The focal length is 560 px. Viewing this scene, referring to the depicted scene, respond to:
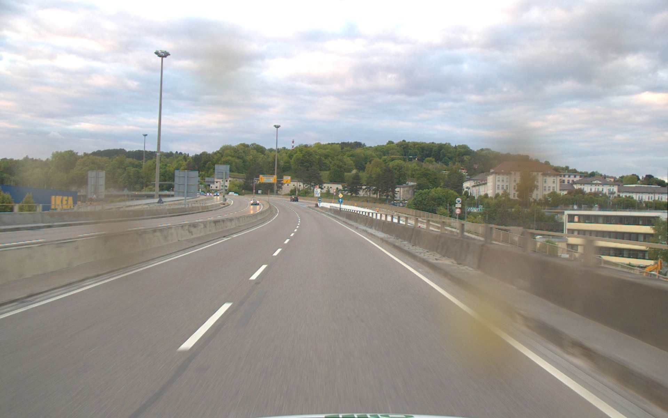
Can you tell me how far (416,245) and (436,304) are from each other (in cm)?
1100

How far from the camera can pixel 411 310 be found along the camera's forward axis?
8.48 meters

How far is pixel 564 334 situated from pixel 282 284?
234 inches

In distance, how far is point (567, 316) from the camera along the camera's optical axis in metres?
7.15

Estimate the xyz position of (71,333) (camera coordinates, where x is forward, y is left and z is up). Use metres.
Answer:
(6.67, 3.18, -1.45)

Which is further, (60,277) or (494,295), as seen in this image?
(60,277)

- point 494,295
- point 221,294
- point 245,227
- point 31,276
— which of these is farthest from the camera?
point 245,227

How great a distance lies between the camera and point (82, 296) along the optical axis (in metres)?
9.43

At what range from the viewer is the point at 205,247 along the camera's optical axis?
20927 mm

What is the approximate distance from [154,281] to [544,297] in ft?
24.1

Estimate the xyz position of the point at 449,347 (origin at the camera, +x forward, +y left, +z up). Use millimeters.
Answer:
(6311, -1235, -1515)

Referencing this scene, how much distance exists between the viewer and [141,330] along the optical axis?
271 inches

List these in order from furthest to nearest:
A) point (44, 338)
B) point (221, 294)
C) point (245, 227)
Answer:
point (245, 227) → point (221, 294) → point (44, 338)

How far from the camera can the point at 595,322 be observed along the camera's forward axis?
6.80m

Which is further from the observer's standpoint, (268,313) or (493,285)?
(493,285)

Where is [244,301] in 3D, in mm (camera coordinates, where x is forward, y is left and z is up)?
(9132, 1549, -1475)

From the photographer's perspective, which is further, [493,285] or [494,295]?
[493,285]

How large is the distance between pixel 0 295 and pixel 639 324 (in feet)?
29.4

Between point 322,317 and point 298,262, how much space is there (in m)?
7.69

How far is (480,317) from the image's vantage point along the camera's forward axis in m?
8.02

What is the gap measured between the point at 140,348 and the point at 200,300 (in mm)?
3093

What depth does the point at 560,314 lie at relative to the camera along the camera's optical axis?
7.37 metres

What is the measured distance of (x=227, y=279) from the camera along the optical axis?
11.8 meters
